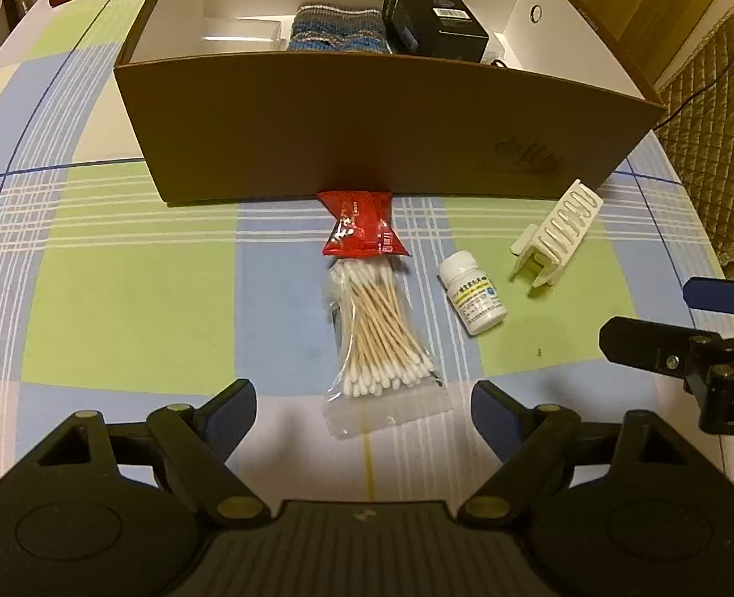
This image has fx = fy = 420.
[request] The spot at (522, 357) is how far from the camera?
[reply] 25.8 centimeters
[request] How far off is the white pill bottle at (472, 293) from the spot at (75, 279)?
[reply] 25.1 centimeters
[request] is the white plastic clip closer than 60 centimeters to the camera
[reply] yes
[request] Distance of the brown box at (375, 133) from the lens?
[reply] 22.9 centimeters
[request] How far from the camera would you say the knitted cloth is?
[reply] 32.5 centimeters
